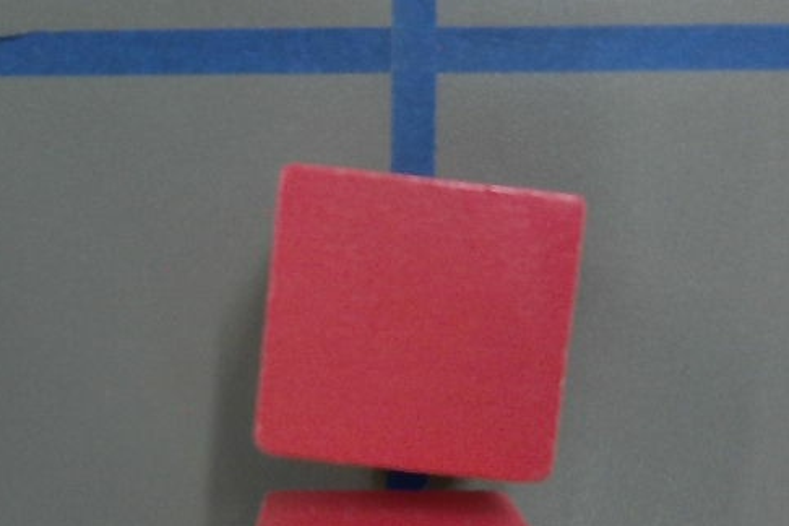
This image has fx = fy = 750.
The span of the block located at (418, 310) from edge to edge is 51 millimetres.
